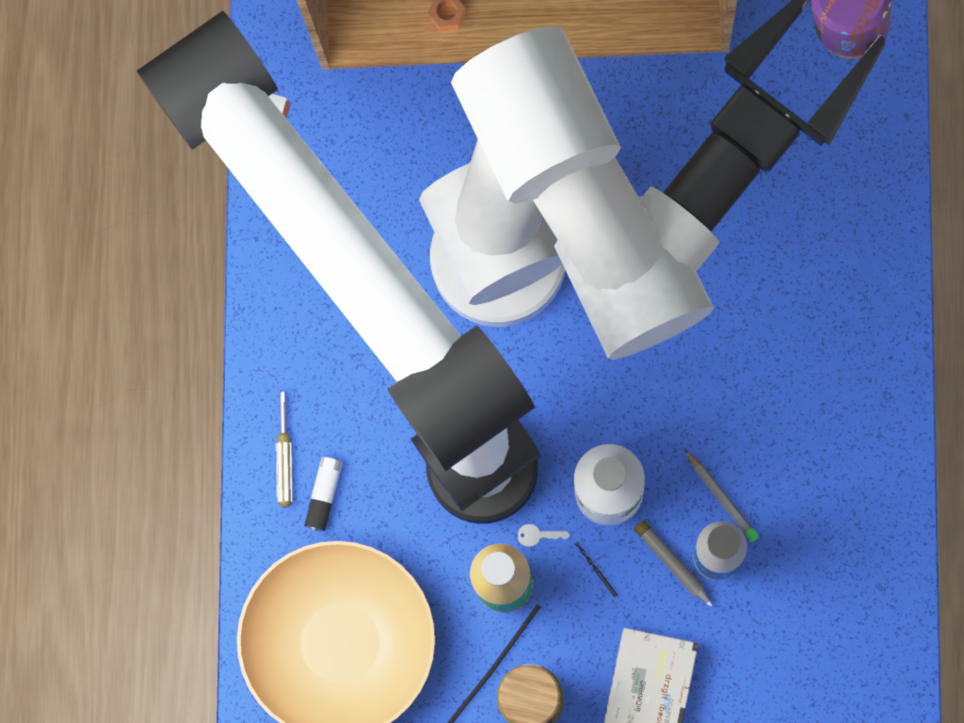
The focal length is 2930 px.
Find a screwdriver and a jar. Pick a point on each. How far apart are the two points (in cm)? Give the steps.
Screwdriver: pixel (283, 457), depth ~ 285.6 cm
Jar: pixel (530, 695), depth ~ 270.5 cm
Offset in the image plane ~ 32.1 cm
Depth offset = 285.6 - 270.5 = 15.1 cm
Distance = sqrt(offset in the image plane**2 + depth offset**2) = sqrt(32.1**2 + 15.1**2) = 35.5 cm
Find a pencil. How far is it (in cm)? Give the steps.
Location: (723, 498)
Edges: (684, 449), (755, 539)
Size in the image = sqrt((755 - 684)**2 + (539 - 449)**2) = 115 px
Real size ~ 11.0 cm
Depth = focal length * real size / size in the image = 2930 * 11.0 / 115 = 280.3 cm
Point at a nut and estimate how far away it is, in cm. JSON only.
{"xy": [446, 23], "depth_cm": 290.7}
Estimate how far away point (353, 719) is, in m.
2.803
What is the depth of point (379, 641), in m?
2.834
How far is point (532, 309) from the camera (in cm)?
284.9
